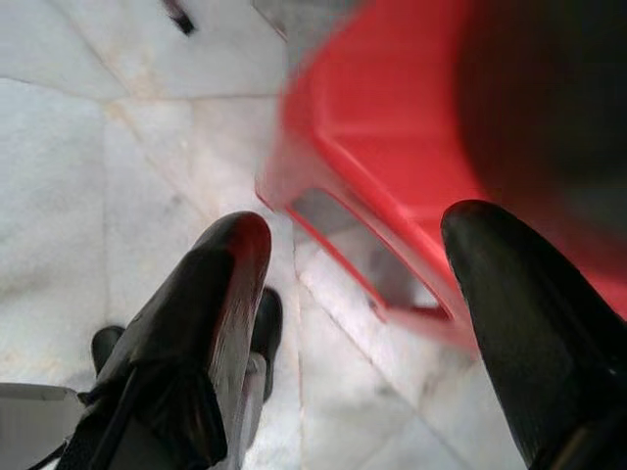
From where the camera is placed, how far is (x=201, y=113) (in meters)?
0.65

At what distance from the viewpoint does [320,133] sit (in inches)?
8.58

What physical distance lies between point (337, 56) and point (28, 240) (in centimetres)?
64.6

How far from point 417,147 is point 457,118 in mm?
28

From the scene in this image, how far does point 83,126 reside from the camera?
645 millimetres

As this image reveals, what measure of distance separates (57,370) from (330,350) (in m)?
0.45

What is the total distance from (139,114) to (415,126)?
1.861 ft

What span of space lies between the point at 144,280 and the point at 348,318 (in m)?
0.34

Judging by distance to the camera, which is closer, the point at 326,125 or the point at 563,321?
the point at 563,321

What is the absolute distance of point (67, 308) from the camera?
0.64 meters

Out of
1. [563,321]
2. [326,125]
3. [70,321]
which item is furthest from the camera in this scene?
[70,321]

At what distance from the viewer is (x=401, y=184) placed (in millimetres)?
213

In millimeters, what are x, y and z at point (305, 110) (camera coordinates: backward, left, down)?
(-220, 5, -68)

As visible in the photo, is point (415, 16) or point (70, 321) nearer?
point (415, 16)

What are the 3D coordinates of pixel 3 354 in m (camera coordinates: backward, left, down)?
(-0.641, 0.503, 0.199)

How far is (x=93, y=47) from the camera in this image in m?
0.65

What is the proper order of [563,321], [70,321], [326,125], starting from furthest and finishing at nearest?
[70,321] → [326,125] → [563,321]

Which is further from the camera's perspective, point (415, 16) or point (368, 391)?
point (368, 391)

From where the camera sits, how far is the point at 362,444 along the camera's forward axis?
66.1cm

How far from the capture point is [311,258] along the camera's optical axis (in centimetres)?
65.4

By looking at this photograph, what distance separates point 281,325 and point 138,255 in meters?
0.26

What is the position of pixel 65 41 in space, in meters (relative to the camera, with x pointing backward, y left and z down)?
(-0.644, 0.407, -0.311)

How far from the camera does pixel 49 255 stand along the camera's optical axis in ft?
2.11
